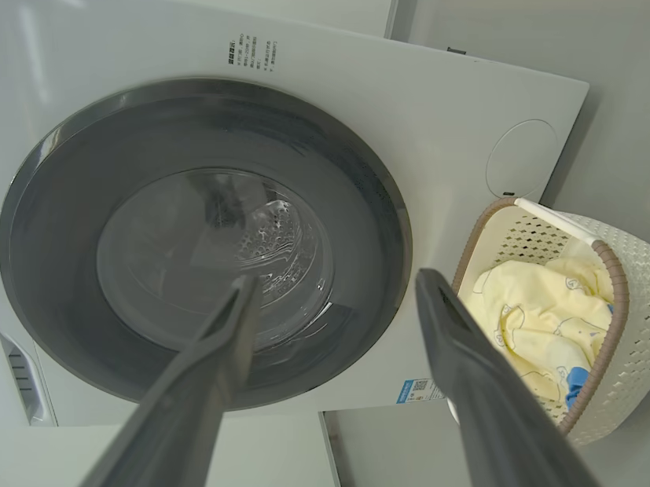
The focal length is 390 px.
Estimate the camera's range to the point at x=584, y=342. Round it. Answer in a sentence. It's 41 cm away.
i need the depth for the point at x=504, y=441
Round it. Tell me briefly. 6 cm.
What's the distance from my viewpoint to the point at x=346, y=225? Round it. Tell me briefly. Roughly 48 cm from the viewpoint.
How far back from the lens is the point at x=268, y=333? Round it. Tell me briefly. Estimated at 59 cm.
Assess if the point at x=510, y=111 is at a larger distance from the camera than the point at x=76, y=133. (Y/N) Y.
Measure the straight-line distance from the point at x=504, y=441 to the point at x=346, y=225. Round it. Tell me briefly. Close to 42 cm.
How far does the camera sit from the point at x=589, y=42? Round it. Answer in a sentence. Its depth is about 51 cm.
